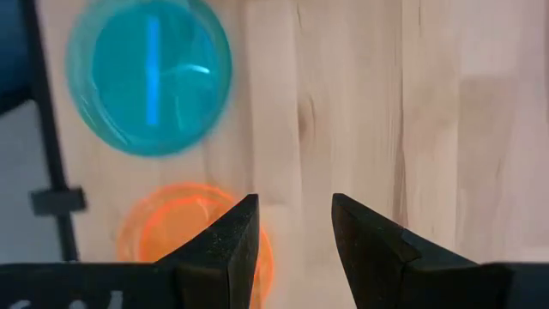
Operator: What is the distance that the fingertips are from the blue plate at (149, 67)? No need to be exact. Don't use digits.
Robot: Twenty-two centimetres
